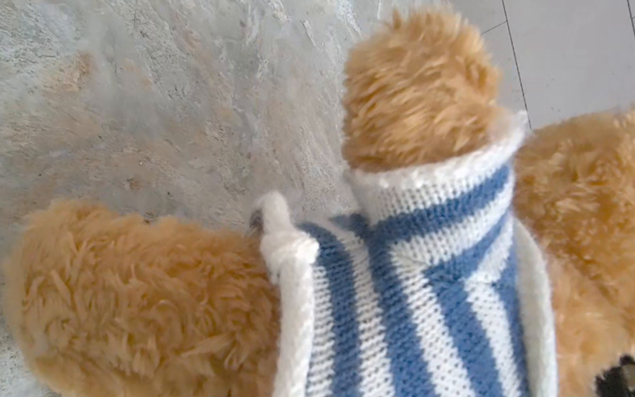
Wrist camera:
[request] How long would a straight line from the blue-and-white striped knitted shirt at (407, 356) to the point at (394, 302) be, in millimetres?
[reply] 12 millimetres
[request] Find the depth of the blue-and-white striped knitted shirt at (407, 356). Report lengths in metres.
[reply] 0.107 metres
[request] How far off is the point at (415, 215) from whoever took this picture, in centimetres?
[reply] 11.4 centimetres
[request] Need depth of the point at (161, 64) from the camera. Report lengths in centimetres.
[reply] 27.0 centimetres
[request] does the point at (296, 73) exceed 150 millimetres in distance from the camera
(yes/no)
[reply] Yes
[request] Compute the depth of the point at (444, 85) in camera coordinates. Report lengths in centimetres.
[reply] 12.7 centimetres
